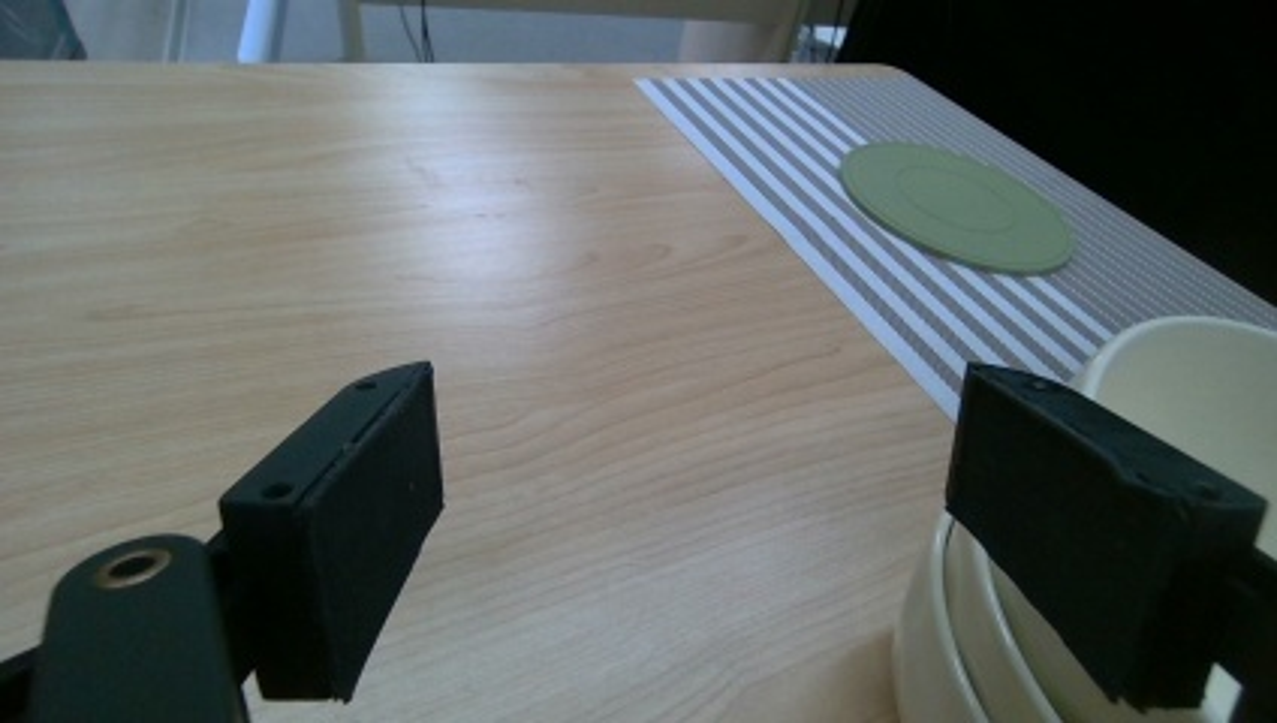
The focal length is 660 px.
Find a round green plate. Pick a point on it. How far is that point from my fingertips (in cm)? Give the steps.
Where the fingertips would meet: at (694, 405), depth: about 11.4 cm
Round green plate: at (956, 206), depth: about 44.1 cm
Forward = object depth - fingertip depth = 44.1 - 11.4 = 32.7 cm
Right of the fingertips: about 20.6 cm
Down from the fingertips: about -11.3 cm
Total distance = sqrt(forward^2 + right^2 + down^2) = sqrt(32.7^2 + 20.6^2 + (-11.3)^2) = 40.3 cm
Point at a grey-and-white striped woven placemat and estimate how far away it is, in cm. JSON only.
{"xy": [950, 314], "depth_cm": 35.5}
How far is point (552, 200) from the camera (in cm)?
37.1
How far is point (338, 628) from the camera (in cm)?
6.7
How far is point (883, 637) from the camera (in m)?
0.22
